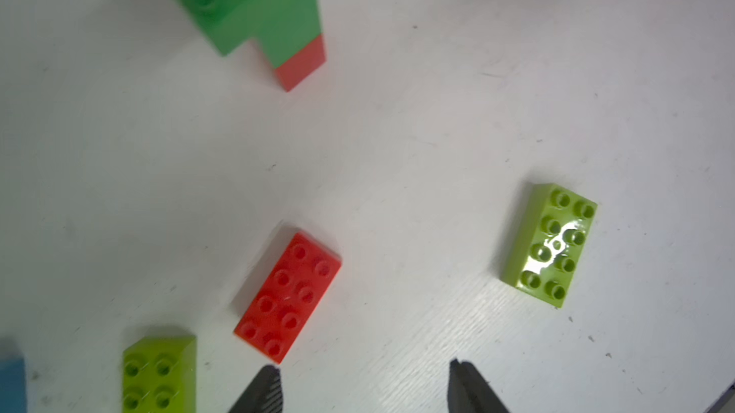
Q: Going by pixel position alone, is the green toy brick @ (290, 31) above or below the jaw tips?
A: above
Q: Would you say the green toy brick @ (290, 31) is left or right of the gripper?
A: left
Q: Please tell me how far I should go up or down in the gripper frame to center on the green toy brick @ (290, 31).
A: 7.8 centimeters up
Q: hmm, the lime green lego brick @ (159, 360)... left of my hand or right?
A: left
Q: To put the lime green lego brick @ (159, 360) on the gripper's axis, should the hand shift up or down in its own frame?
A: down
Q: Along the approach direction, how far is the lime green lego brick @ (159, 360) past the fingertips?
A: 6.1 centimeters
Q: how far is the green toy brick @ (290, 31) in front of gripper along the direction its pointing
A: 10.5 centimeters
